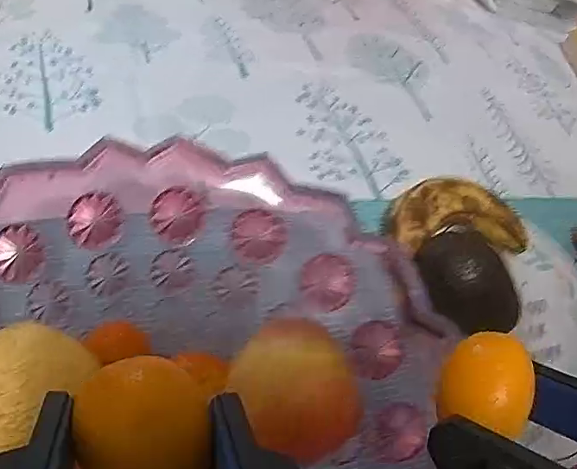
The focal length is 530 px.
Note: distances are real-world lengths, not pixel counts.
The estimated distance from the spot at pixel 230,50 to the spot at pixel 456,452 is 0.395 m.
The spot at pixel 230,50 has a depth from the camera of 0.449 m.
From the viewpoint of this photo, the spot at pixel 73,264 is 0.253 m away.
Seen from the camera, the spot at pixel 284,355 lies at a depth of 0.207 m.
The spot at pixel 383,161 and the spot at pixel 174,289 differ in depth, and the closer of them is the spot at pixel 174,289.
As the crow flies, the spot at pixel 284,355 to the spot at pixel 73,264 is 0.121 m.
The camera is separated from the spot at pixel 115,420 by 0.098 m.
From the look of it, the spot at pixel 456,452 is 0.135 m from the camera.
